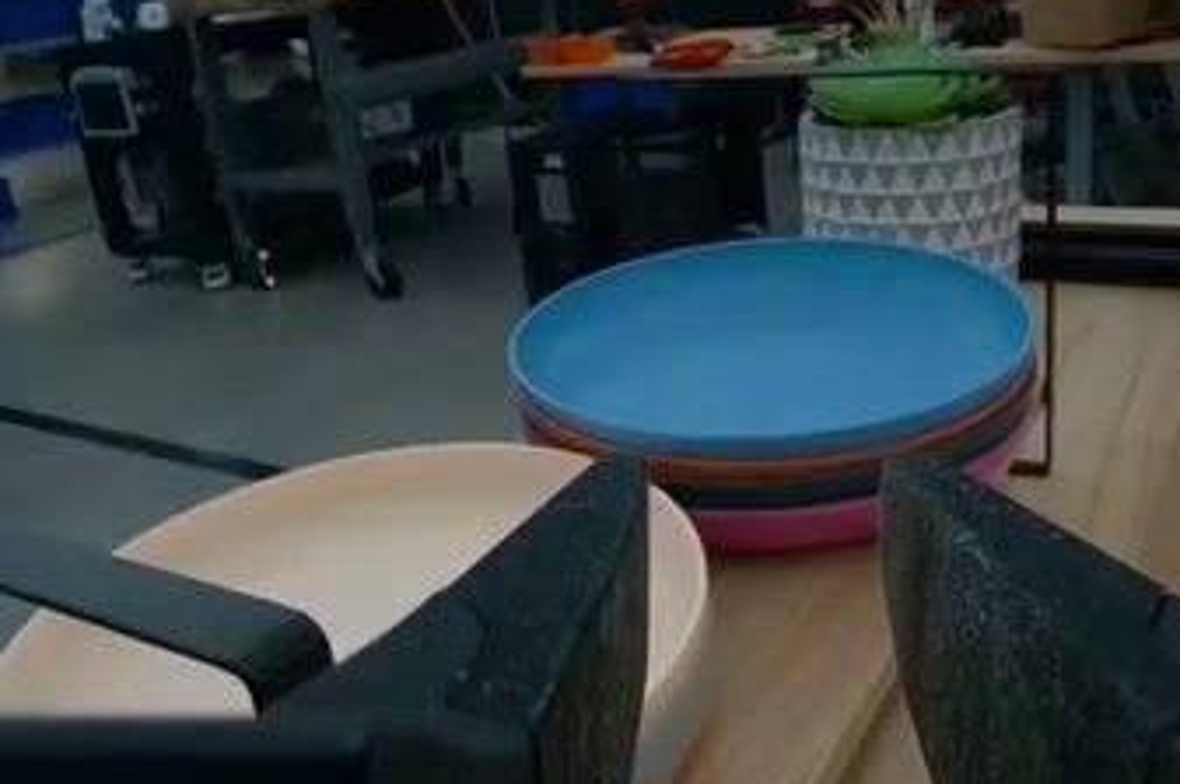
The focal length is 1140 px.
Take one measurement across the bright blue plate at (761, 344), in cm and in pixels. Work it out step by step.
Real size ≈ 19.4 cm
Edges: (512, 348), (1031, 348)
Size in pixels = 1031 - 512 = 519 px
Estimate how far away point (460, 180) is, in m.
4.429
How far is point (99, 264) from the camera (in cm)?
428.7
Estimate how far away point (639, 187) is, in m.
3.033
